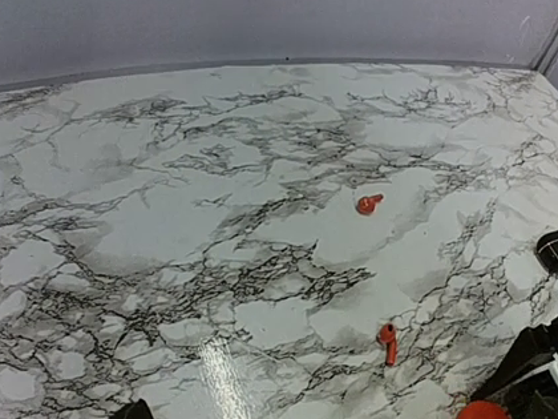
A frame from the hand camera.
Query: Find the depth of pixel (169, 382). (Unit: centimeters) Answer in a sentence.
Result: In this image, the depth of pixel (169, 382) is roughly 29.4 centimeters.
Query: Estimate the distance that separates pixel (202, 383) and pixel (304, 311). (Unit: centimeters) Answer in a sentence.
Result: In the real scene, pixel (202, 383) and pixel (304, 311) are separated by 9.9 centimeters, point to point.
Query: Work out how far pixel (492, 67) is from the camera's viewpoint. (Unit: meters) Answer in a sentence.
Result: In camera coordinates, pixel (492, 67) has a depth of 0.695 meters.
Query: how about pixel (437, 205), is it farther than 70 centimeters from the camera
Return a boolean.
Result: False
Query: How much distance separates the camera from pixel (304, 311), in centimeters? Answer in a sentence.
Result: The depth of pixel (304, 311) is 34.7 centimeters.
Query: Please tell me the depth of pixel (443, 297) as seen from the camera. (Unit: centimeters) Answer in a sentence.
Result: Pixel (443, 297) appears at a camera distance of 37.3 centimeters.
